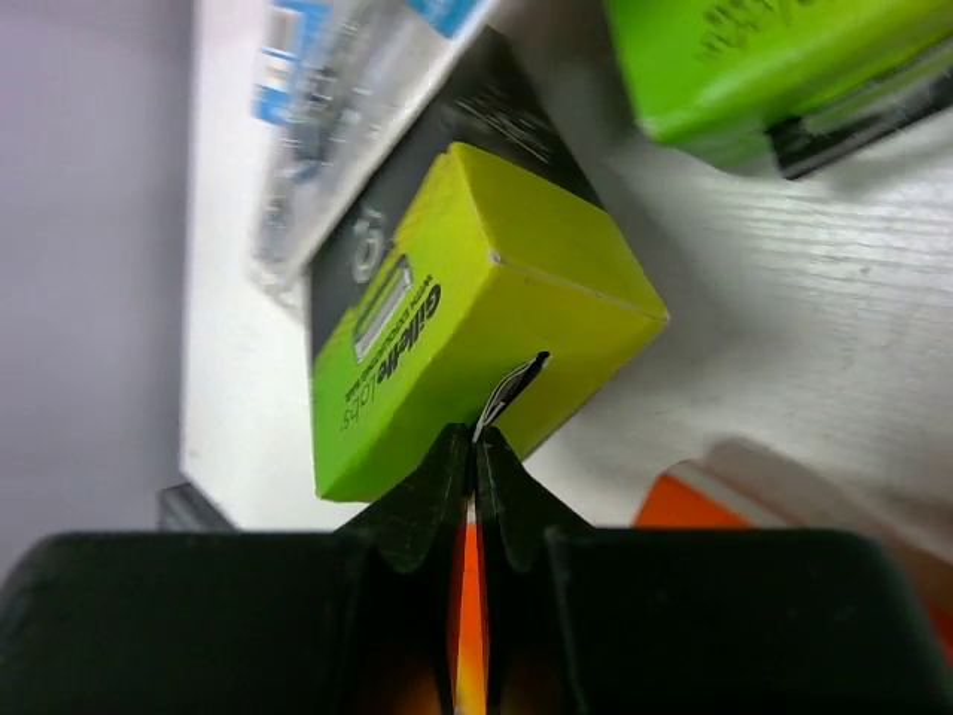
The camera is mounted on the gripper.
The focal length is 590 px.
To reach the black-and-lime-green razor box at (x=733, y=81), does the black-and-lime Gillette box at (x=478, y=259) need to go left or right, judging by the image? Right
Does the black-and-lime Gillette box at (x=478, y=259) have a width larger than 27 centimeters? No
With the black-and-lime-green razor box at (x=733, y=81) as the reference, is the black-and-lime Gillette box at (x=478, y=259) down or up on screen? Down
